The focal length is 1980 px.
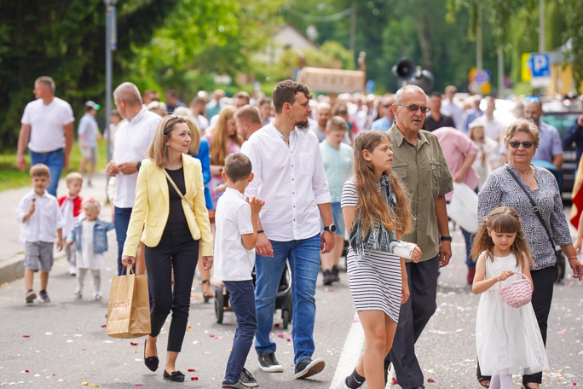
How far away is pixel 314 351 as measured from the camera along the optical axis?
1427 cm

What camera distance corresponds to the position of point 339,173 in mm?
22378

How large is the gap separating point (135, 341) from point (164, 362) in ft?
5.34

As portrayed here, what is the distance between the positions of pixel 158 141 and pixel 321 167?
1278 millimetres

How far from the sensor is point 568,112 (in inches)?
1498

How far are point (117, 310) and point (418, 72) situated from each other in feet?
76.9

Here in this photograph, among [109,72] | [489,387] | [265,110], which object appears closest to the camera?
[489,387]

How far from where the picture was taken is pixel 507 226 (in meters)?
11.9

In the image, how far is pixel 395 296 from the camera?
37.4 ft

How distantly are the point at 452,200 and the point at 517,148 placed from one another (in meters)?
8.89

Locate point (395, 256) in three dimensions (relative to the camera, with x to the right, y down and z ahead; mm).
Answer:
(604, 357, 11468)

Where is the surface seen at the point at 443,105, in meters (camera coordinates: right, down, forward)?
(3.37, -1.97, 43.95)

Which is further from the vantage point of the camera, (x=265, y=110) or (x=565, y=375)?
(x=265, y=110)

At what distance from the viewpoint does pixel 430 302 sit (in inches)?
514

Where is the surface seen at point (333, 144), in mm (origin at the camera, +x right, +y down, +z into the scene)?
(478, -565, 22489)

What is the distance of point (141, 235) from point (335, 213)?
9.15 meters

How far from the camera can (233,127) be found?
20.6 meters

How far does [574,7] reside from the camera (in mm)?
40500

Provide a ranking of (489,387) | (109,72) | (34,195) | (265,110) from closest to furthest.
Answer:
(489,387), (34,195), (265,110), (109,72)

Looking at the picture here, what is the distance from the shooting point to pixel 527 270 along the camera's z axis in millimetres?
12054

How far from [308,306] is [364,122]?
1433 inches

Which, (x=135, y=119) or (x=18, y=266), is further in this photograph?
(x=18, y=266)

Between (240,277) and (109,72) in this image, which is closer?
(240,277)
